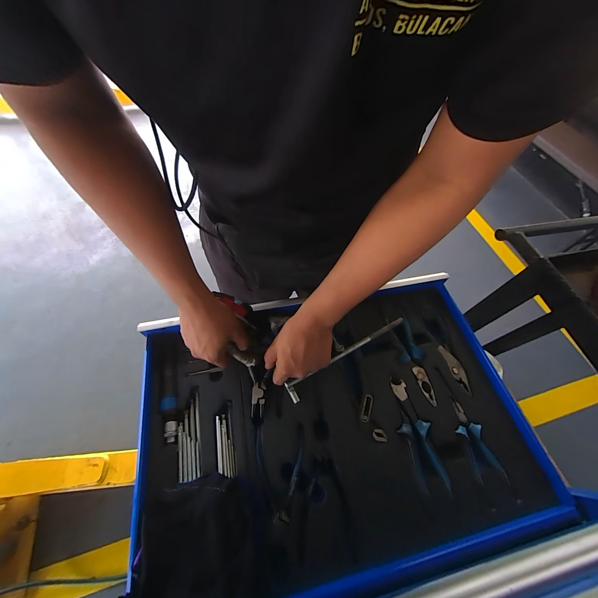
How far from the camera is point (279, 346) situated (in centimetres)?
38.9

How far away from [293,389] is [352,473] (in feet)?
0.493

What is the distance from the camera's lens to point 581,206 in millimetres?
1462

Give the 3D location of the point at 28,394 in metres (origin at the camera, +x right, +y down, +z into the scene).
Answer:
(-1.144, 0.402, 1.086)

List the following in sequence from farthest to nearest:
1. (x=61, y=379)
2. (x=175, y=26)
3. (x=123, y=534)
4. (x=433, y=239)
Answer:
(x=61, y=379) → (x=123, y=534) → (x=433, y=239) → (x=175, y=26)

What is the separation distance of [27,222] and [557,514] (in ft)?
7.868

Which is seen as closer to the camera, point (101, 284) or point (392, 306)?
point (392, 306)

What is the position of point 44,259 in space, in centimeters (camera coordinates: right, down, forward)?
(-137.7, -21.3, 139.1)

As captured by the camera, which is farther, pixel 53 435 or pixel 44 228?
pixel 44 228

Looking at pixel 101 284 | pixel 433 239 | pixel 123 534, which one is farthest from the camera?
pixel 101 284

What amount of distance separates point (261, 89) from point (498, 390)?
54.3cm

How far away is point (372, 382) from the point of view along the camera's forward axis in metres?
0.448

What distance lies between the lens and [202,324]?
368 millimetres

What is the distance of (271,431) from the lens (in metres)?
0.406

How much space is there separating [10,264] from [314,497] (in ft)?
6.259

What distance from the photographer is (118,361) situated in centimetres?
120.1

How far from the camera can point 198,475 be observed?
1.232 ft

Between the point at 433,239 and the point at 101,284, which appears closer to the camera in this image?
the point at 433,239

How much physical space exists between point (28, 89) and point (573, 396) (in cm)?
175.1

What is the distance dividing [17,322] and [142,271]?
0.568 m

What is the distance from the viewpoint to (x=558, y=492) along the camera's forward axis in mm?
372

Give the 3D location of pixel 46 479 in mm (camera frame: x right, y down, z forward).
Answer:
(-774, 553, 788)

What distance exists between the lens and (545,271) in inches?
17.51
